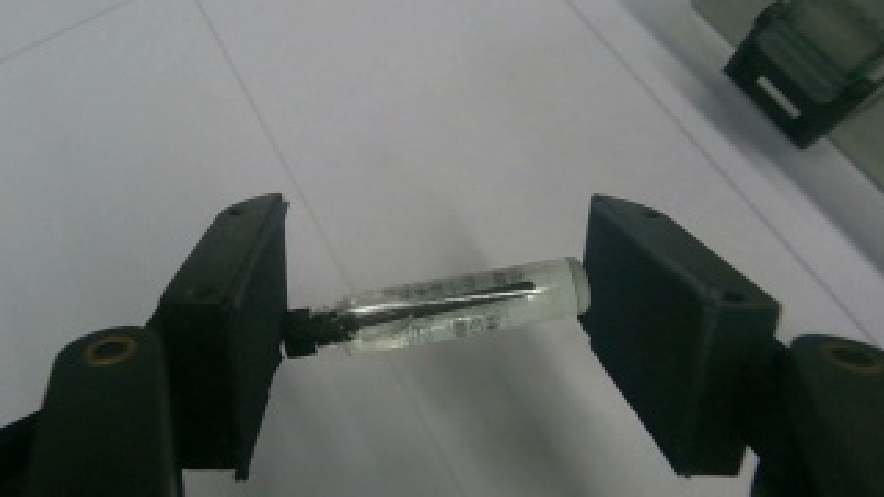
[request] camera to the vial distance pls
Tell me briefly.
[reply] That's 3 in.
